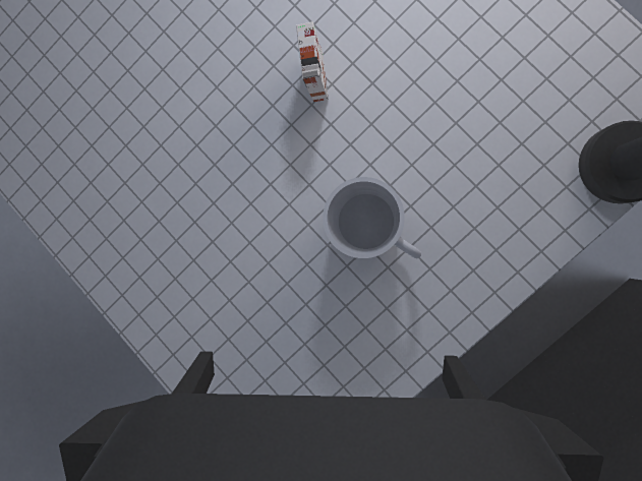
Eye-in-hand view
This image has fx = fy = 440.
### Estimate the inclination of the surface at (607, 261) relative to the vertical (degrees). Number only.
90

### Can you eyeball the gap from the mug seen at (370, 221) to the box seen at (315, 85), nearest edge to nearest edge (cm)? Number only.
12

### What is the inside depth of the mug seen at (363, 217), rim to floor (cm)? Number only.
8

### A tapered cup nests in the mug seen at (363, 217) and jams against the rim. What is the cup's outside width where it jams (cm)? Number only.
8

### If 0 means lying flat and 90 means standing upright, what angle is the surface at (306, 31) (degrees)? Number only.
0

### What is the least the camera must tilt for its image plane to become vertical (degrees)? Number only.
82

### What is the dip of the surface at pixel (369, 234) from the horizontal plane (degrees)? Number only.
0

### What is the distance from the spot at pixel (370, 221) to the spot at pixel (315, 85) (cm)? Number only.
17

